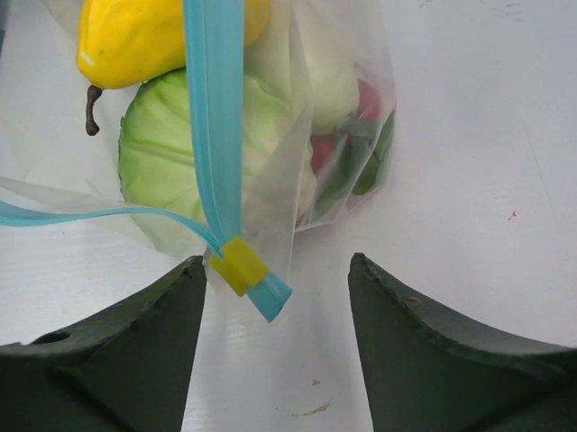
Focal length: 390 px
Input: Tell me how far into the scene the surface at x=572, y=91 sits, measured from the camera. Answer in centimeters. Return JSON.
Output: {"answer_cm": 36.6}
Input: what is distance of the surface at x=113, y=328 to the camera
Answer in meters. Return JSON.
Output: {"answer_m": 0.078}
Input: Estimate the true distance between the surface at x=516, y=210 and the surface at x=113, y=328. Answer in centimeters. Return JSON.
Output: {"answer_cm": 32.5}
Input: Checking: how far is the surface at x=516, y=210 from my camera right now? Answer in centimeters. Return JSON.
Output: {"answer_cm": 31.6}
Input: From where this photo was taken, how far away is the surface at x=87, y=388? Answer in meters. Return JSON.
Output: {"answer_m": 0.057}
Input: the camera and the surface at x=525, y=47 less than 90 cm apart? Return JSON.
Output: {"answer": true}
